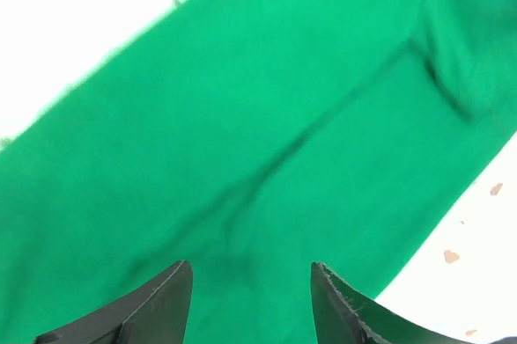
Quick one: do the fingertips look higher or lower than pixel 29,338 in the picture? higher
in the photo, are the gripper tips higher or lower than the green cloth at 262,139 lower
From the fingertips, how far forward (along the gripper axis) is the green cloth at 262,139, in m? about 0.104 meters
